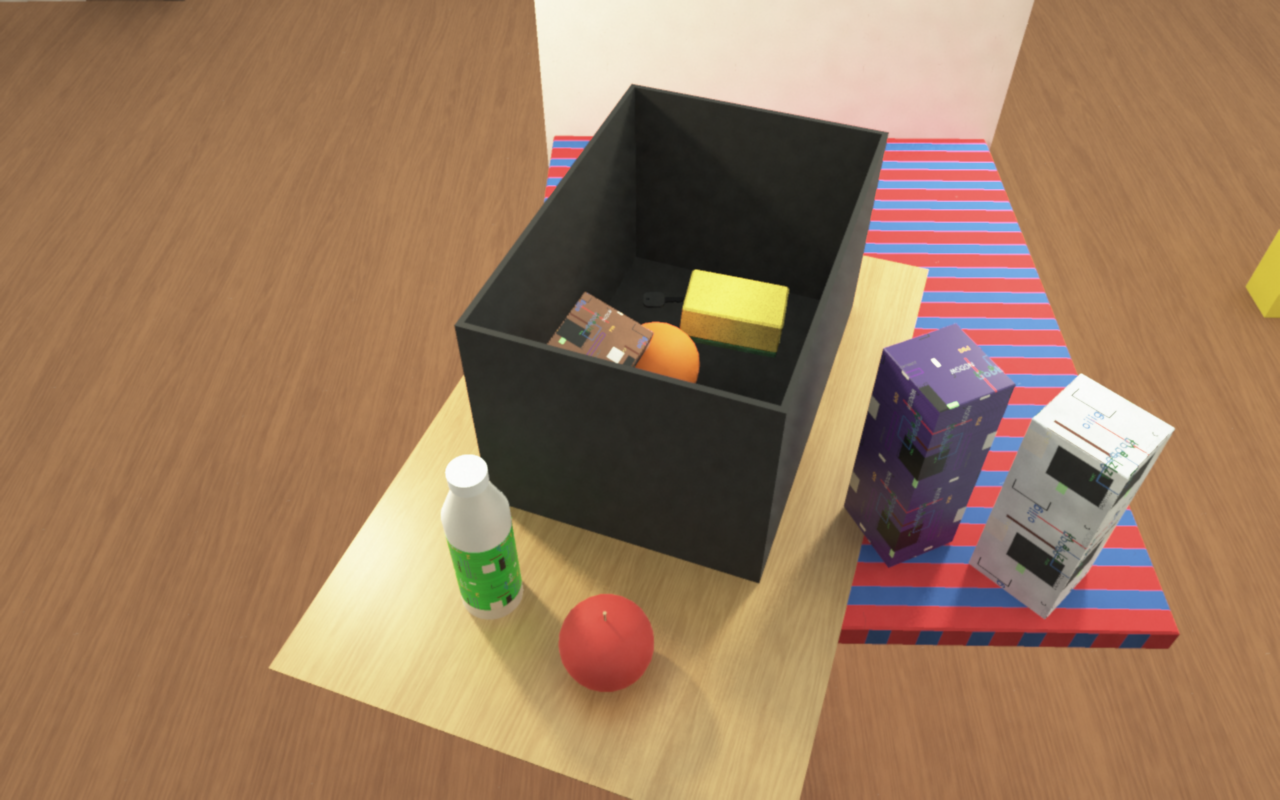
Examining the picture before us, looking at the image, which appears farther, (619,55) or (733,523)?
(619,55)

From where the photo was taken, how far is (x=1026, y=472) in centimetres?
74.8

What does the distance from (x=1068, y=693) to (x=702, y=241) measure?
100.5cm

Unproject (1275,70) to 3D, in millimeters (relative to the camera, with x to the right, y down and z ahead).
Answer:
(1871, -970, 2875)

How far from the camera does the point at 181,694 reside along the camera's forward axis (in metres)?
1.56

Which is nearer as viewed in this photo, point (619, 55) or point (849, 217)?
point (849, 217)

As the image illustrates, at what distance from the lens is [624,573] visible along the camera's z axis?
0.85 m

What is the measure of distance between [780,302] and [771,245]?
17.2 cm

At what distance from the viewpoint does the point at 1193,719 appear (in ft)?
5.01

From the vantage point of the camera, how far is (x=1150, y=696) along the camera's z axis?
1.55 metres

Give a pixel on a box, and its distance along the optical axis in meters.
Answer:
[924,441], 0.734 meters

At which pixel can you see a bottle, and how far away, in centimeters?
(481,540), 73.6 centimeters

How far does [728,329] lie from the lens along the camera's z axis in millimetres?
895

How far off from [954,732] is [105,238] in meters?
2.17

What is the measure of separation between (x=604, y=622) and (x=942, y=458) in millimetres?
288

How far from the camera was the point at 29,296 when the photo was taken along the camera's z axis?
2.21 metres

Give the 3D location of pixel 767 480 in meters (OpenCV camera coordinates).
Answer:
(0.097, 0.061, 0.740)

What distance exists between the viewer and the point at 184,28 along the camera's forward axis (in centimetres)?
307.9

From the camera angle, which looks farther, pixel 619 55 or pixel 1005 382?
pixel 619 55
